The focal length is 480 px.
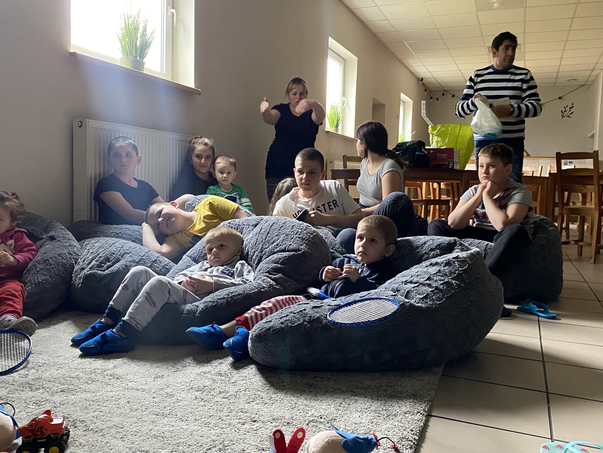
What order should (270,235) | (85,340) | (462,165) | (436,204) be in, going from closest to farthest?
(85,340), (270,235), (462,165), (436,204)

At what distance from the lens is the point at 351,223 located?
236cm

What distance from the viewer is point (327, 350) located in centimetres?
133

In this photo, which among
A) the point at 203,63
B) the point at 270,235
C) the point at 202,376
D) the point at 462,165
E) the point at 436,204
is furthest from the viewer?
the point at 436,204

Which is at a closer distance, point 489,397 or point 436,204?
point 489,397

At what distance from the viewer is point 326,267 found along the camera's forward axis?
72.5 inches

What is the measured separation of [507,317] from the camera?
2.08m

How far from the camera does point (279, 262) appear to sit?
6.07ft

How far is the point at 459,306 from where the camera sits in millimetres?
1418

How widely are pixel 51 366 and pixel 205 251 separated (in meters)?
0.82

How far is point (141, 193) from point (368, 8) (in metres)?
4.07

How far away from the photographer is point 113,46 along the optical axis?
9.36 feet

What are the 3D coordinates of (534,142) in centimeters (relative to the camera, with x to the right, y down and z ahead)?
(452, -163, 931)

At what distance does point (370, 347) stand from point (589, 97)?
9567mm

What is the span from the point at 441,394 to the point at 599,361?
65cm

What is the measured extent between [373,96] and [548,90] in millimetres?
4606

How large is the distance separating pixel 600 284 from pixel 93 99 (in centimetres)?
312

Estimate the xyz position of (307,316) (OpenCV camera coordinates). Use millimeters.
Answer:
(16, 254, 1359)

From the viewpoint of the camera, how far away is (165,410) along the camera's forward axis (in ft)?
3.70

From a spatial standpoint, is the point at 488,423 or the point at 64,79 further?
the point at 64,79

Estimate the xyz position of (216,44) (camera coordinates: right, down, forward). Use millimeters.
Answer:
(-598, -1289, 3398)

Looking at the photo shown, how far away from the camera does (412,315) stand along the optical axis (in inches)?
53.3

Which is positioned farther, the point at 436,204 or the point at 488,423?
the point at 436,204
